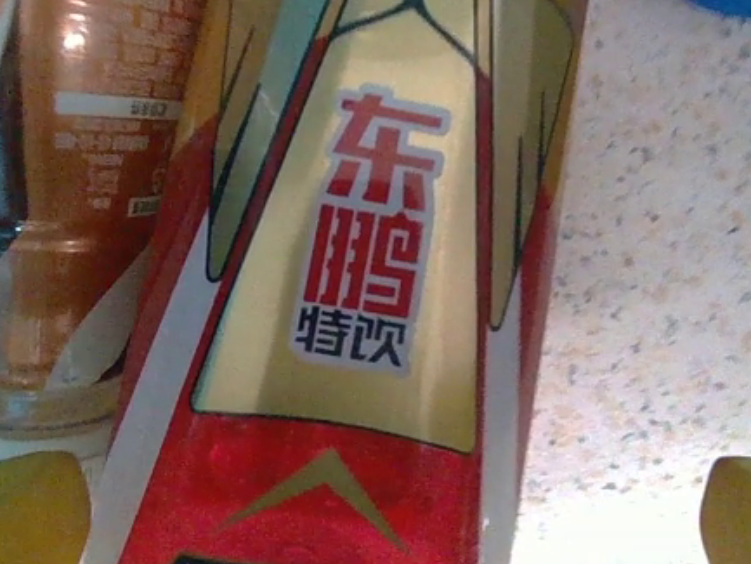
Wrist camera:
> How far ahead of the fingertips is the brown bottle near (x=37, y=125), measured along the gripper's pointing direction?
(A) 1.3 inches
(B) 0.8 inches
(A)
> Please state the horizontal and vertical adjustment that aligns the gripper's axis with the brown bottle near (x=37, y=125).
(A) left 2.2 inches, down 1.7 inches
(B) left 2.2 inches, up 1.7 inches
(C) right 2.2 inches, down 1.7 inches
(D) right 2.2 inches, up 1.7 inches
(B)
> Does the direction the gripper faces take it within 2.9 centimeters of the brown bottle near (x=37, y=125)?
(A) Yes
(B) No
(B)
